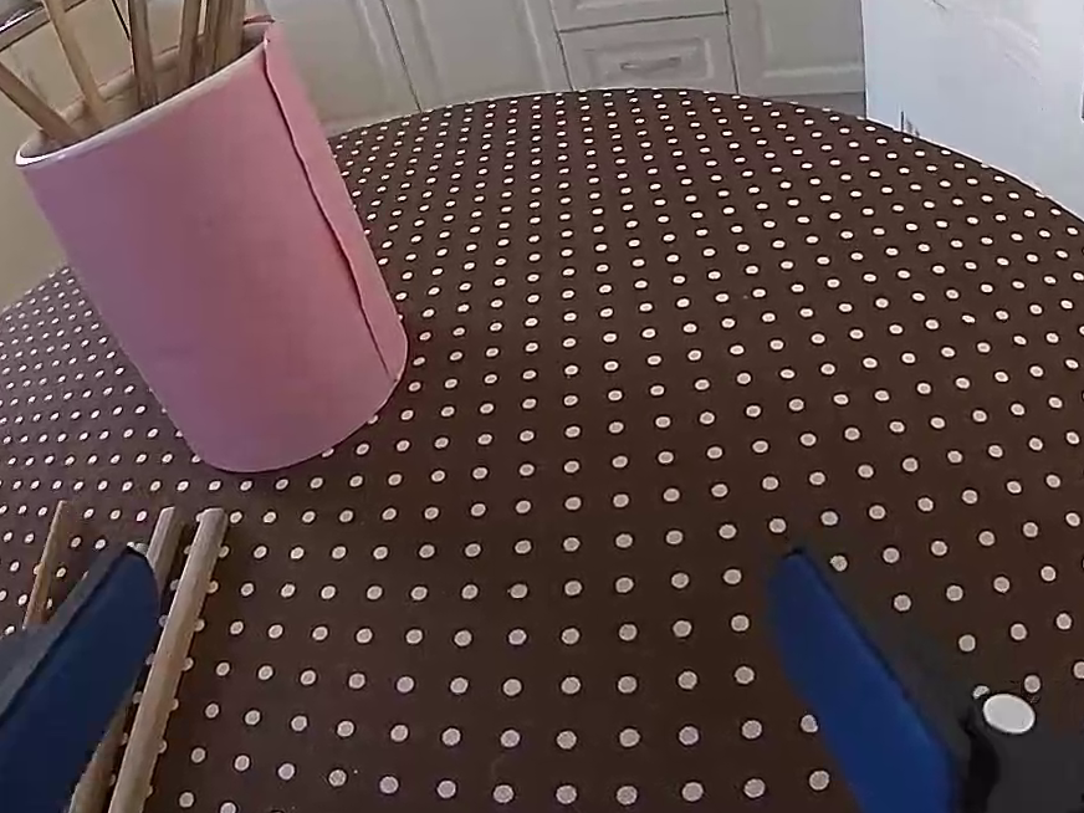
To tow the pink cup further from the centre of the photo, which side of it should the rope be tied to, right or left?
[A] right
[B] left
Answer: [B] left
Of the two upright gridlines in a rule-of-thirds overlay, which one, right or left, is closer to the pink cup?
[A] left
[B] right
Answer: [A] left
